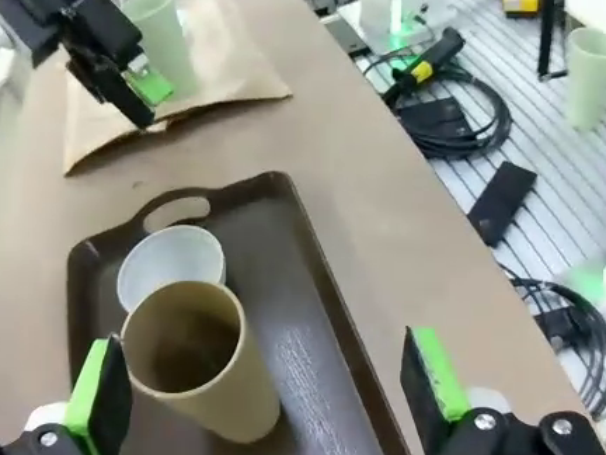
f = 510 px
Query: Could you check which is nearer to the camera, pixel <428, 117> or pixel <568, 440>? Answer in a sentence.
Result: The nearer one is pixel <568, 440>.
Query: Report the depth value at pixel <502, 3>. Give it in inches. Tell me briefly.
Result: Around 41.4 in.
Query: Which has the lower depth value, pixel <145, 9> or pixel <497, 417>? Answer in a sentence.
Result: The closer one is pixel <497, 417>.
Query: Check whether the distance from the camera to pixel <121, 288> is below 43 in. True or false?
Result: true
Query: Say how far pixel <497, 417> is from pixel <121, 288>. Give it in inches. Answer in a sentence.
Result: It comes to 17.6 in.
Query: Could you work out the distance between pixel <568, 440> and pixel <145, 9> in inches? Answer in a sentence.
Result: They're about 30.1 in apart.
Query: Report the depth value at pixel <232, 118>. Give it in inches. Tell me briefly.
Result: Depth: 28.2 in.
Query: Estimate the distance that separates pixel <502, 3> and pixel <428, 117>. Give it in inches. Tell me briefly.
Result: 18.8 in or so.
